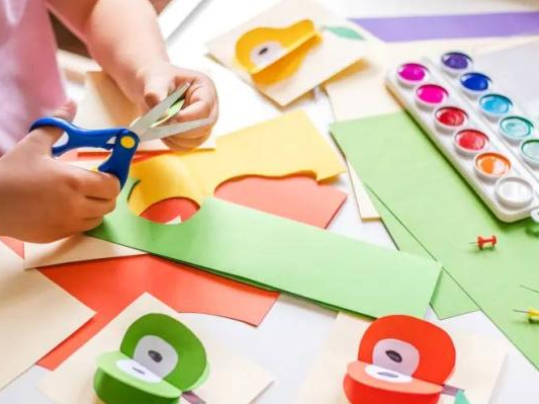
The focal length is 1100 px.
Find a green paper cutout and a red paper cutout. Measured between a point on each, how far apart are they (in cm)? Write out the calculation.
Green paper cutout: pixel (281, 256), depth ≈ 66.0 cm
Red paper cutout: pixel (155, 281), depth ≈ 65.3 cm
Gap across the image ≈ 7.7 cm
Depth gap = 66.0 - 65.3 = 0.7 cm
Total distance = sqrt(gap across the image^2 + depth gap^2) = sqrt(7.7^2 + 0.7^2) = 7.7 cm
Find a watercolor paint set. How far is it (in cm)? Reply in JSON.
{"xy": [489, 138], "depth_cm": 72.0}
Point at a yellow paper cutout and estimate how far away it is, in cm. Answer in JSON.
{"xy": [236, 161], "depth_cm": 72.3}
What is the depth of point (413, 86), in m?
0.759
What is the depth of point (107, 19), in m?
0.800
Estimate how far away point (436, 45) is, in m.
0.799
